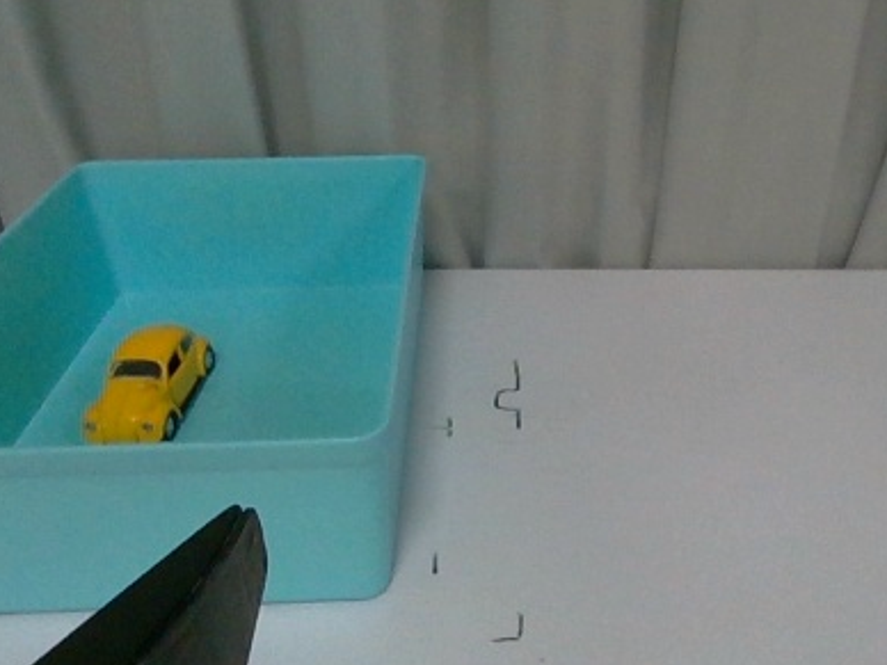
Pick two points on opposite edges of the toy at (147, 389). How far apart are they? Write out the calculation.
Real size ≈ 4.6 cm
Edges: (109, 370), (184, 408)
Size in pixels = √((184 − 109)² + (408 − 370)²) = 84 px
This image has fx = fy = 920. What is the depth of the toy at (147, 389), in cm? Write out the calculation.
Depth = focal length × real size / size in pixels = 920 × 4.6 / 84 = 50.4 cm
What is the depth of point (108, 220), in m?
0.597
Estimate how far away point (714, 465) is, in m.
0.520
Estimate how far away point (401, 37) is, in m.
0.556
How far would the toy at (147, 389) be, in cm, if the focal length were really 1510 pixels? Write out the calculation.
Depth = focal length × real size / size in pixels = 1510 × 4.6 / 84 = 82.7 cm
